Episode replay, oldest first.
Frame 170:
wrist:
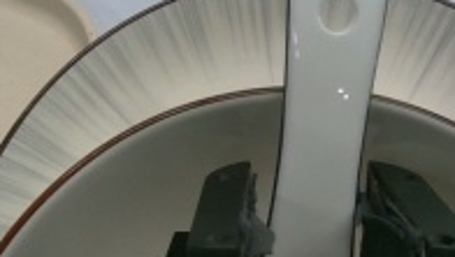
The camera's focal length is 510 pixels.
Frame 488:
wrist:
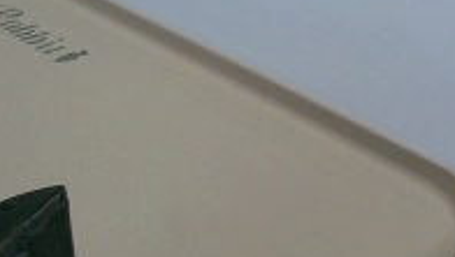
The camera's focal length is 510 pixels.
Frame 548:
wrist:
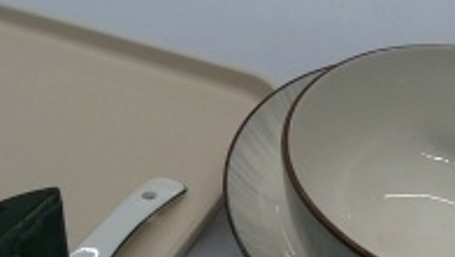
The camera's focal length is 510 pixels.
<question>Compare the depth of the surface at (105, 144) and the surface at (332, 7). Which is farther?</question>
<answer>surface at (332, 7)</answer>
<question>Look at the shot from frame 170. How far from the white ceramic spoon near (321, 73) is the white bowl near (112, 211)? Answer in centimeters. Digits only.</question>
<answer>4.3</answer>
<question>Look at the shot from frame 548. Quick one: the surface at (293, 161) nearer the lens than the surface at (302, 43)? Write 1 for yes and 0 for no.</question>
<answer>1</answer>
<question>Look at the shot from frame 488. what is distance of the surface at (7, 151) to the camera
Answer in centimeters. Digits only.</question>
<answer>26.0</answer>
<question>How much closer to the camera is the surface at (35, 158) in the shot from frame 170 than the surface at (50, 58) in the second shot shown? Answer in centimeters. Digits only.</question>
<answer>17.7</answer>
